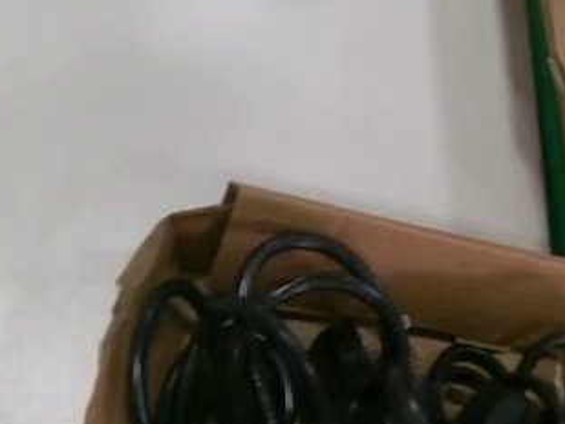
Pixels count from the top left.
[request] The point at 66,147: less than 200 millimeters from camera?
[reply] No.
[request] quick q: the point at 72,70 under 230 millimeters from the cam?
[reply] No.
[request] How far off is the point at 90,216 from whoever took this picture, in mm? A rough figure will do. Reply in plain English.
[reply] 312 millimeters.
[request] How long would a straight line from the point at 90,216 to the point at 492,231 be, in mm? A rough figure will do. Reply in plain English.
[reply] It's about 194 millimeters.
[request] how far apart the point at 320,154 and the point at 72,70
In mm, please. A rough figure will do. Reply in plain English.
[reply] Close to 123 millimeters.
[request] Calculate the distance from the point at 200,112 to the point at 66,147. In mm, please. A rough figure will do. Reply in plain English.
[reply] Looks like 64 millimeters.
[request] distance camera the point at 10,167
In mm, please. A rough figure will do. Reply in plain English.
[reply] The camera is 314 millimeters from the point at 10,167.
